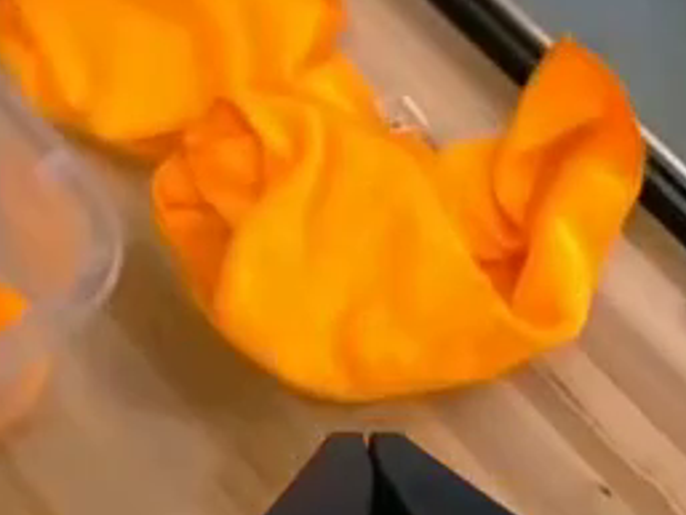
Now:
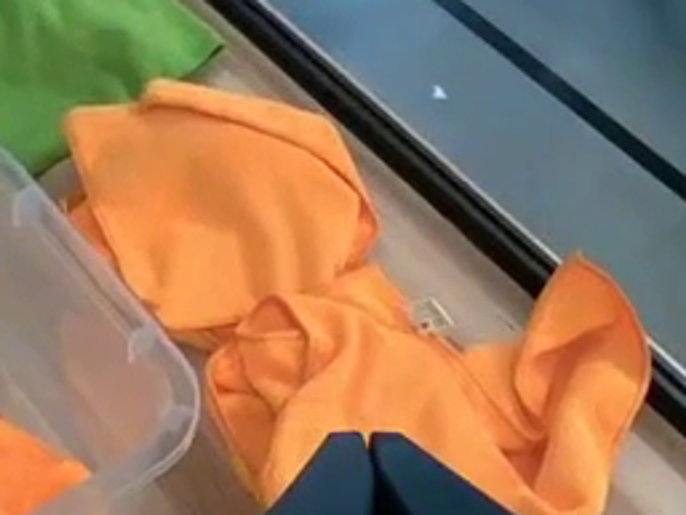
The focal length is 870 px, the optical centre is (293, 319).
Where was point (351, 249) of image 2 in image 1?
[313, 37]
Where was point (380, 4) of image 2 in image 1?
out of view
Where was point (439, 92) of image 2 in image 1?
out of view
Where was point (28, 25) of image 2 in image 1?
out of view
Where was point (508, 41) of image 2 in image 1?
out of view
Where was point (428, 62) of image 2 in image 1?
out of view
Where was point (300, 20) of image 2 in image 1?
out of view
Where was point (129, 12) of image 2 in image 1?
out of view
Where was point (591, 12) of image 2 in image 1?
out of view
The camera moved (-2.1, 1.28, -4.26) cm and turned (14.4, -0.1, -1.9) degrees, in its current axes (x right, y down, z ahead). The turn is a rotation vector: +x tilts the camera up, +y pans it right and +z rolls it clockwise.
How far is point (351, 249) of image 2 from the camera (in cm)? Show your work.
Match in image 1: (313, 37)
Lens distortion: small
Corrected for the turn = (313, 37) rotated by (-14.4, 0.1, 1.9) degrees = (319, 266)
Shift in x = 319 − 351 = -32 px
Pixels from centre = 319 − 293 = 26 px
Depth = (focal length × move right − pixels from centre × move ahead) / shift = (870 × (-2.1) − 26 × (-4.26)) / (-32) = (-1827 − (-110.76)) / (-32) = -1716.24 / (-32) = 53.6 cm
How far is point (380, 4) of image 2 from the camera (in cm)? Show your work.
Match in image 1: out of view, so can't triangulate
Estimated depth ≈ 223.4 cm
